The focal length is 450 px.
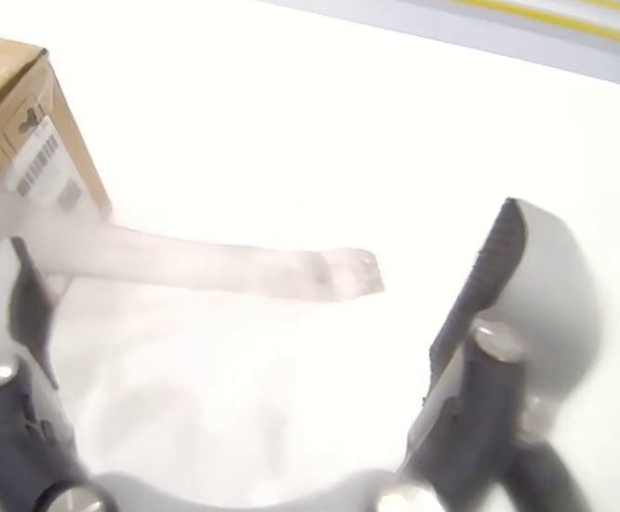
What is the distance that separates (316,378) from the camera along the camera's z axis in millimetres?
335

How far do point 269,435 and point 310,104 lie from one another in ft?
1.048

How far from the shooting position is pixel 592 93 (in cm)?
52.5

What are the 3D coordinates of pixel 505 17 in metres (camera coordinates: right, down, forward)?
(0.886, -1.077, 2.031)

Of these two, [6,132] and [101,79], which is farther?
[101,79]

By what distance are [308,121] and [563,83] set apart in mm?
311

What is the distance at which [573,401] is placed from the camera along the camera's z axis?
1.161 ft

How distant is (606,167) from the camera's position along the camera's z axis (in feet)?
1.550

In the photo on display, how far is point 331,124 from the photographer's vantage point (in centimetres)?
45.5

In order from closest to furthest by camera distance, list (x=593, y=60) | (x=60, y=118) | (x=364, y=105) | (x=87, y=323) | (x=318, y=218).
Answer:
1. (x=60, y=118)
2. (x=87, y=323)
3. (x=318, y=218)
4. (x=364, y=105)
5. (x=593, y=60)

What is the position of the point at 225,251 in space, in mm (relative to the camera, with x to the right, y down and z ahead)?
(-72, -2, 372)

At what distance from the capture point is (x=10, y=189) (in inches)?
9.36

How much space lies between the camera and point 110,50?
468 mm

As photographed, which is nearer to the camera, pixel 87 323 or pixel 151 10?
pixel 87 323

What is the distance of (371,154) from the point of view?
0.442 m

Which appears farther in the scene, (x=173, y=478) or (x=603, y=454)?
(x=603, y=454)

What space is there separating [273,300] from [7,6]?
50.3 cm

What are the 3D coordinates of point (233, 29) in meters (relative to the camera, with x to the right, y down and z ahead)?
(-0.093, -0.269, 0.508)

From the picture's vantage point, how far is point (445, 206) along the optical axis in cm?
42.4

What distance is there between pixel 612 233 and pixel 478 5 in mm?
2037

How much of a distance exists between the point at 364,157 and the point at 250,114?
0.403ft

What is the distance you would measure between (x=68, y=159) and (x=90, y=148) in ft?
0.422

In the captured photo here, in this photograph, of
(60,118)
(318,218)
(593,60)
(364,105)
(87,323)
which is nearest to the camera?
(60,118)
